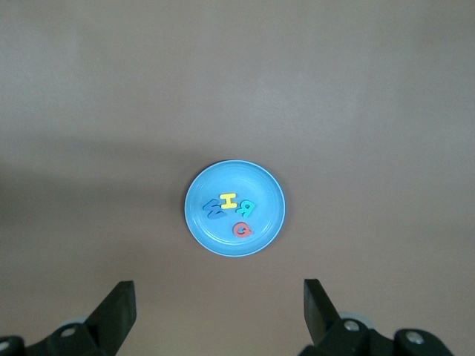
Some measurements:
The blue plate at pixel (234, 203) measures 19.5 cm across.
